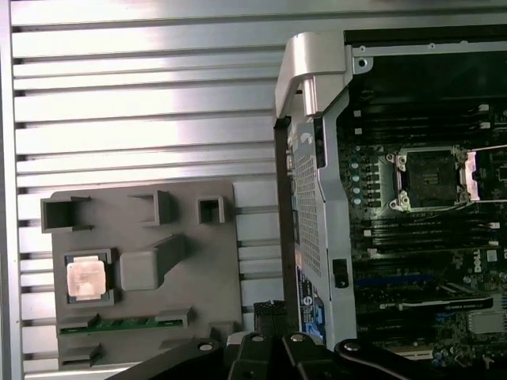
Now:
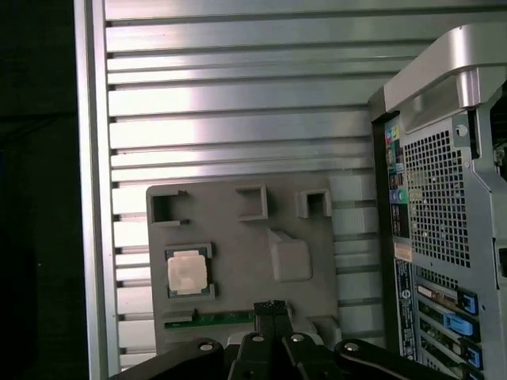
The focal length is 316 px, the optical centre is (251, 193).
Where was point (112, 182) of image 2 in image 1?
[18, 188]
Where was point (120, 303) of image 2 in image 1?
[24, 309]
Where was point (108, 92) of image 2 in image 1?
[15, 98]
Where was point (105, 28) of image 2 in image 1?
[12, 34]
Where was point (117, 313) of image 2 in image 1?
[21, 318]
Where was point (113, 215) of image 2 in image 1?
[19, 221]
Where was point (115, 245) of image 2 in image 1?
[20, 251]
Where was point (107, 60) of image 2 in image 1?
[13, 66]
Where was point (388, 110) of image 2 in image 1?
[278, 116]
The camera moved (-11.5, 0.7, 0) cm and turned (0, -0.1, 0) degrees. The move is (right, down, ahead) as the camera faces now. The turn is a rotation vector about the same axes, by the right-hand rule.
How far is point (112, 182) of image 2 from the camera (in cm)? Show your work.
Match in image 1: (18, 188)
Lens distortion: small
With the camera's turn undone = (18, 188) rotated by (0, 0.1, 0) degrees = (19, 188)
Parallax in x = 19 - 112 = -93 px
Pixels from centre = 19 - 251 = -232 px
Depth = (focal length * move right - pixels from centre * move ahead) / parallax = (316 * (-11.5) - (-232) * 0) / (-93) = (-3634 - 0) / (-93) = -3634 / (-93) = 39.1 cm
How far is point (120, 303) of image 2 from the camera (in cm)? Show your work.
Match in image 1: (24, 309)
Lens distortion: small
With the camera's turn undone = (24, 309) rotated by (0, 0.1, 0) degrees = (25, 309)
Parallax in x = 25 - 120 = -95 px
Pixels from centre = 25 - 251 = -226 px
Depth = (focal length * move right - pixels from centre * move ahead) / parallax = (316 * (-11.5) - (-226) * 0) / (-95) = (-3634 - 0) / (-95) = -3634 / (-95) = 38.3 cm
